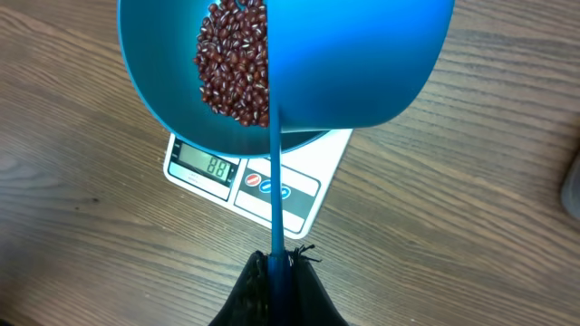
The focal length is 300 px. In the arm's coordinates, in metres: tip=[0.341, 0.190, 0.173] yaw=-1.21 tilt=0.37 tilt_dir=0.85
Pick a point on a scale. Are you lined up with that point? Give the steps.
Scale: at (228, 180)
Spot straight below the gripper: (287, 269)
Offset right in the picture ≈ -0.086 m
Offset up in the picture ≈ -0.002 m
Picture right, in the arm's axes = (cos(yaw), sin(yaw)) = (cos(-1.21), sin(-1.21)) = (0.353, -0.936)
Picture up, in the arm's axes = (-sin(yaw), cos(yaw)) = (0.936, 0.353)
Move = offset right · picture right + offset up · picture up = -0.086 · (0.353, -0.936) + (-0.002) · (0.936, 0.353) = (-0.032, 0.080) m
Goal = tip + move = (0.341, 0.190) + (-0.032, 0.080) = (0.309, 0.270) m
Distance to move = √((-0.032)² + 0.080²) = 0.086 m
Lined up (within 0.02 m)? 0.086 ≥ 0.02, so no
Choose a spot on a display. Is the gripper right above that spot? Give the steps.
Display: at (194, 158)
Spot straight below the gripper: (287, 269)
Offset right in the picture ≈ -0.120 m
Offset up in the picture ≈ 0.019 m
Picture right, in the arm's axes = (cos(yaw), sin(yaw)) = (cos(-1.21), sin(-1.21)) = (0.353, -0.936)
Picture up, in the arm's axes = (-sin(yaw), cos(yaw)) = (0.936, 0.353)
Move = offset right · picture right + offset up · picture up = -0.120 · (0.353, -0.936) + 0.019 · (0.936, 0.353) = (-0.025, 0.119) m
Goal = tip + move = (0.341, 0.190) + (-0.025, 0.119) = (0.316, 0.309) m
Distance to move = √((-0.025)² + 0.119²) = 0.122 m
Lined up (within 0.02 m)? 0.122 ≥ 0.02, so no
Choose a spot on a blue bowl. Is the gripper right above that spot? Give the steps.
Blue bowl: at (158, 23)
Spot straight below the gripper: (287, 269)
Offset right in the picture ≈ -0.115 m
Offset up in the picture ≈ 0.120 m
Picture right, in the arm's axes = (cos(yaw), sin(yaw)) = (cos(-1.21), sin(-1.21)) = (0.353, -0.936)
Picture up, in the arm's axes = (-sin(yaw), cos(yaw)) = (0.936, 0.353)
Move = offset right · picture right + offset up · picture up = -0.115 · (0.353, -0.936) + 0.120 · (0.936, 0.353) = (0.072, 0.150) m
Goal = tip + move = (0.341, 0.190) + (0.072, 0.150) = (0.413, 0.340) m
Distance to move = √(0.072² + 0.150²) = 0.166 m
Lined up (within 0.02 m)? 0.166 ≥ 0.02, so no
